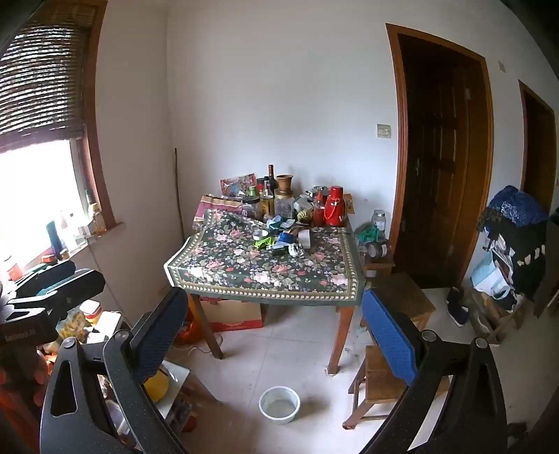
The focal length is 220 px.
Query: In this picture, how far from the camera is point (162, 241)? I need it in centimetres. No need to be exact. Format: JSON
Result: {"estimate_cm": 133}
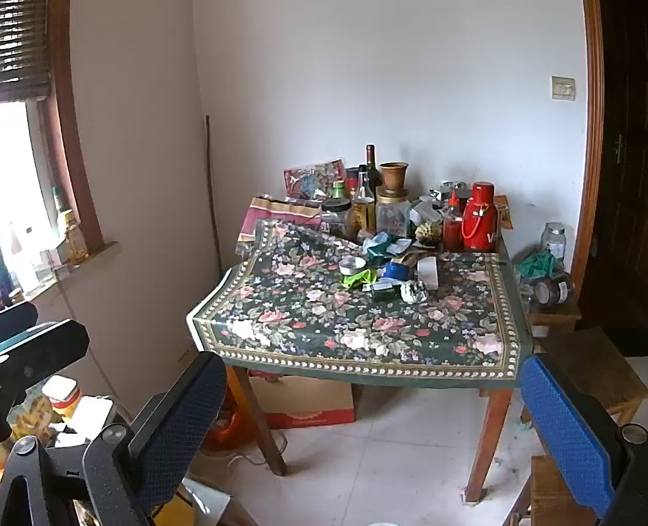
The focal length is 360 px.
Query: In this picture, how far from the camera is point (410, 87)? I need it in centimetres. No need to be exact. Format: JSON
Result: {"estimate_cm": 113}
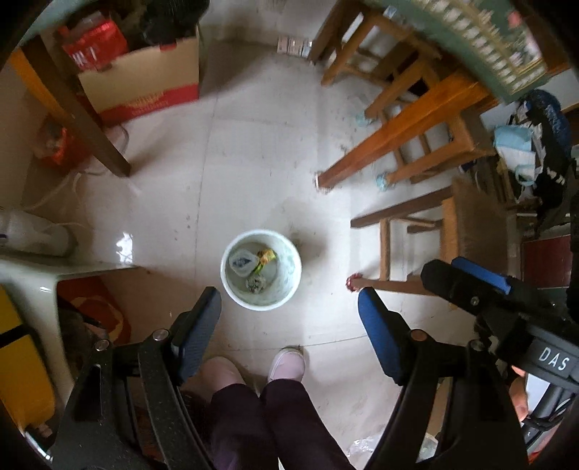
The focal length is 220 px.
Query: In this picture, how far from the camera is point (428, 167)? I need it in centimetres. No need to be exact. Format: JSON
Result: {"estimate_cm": 59}
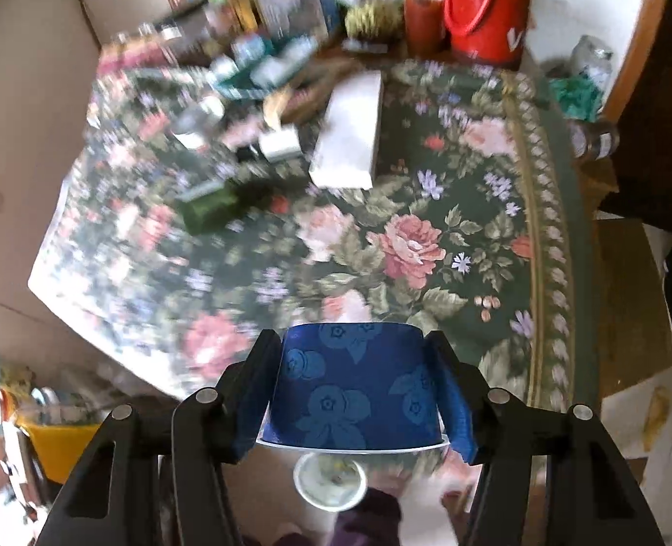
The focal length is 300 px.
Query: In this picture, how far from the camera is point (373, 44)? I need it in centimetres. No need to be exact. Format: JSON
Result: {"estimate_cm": 31}
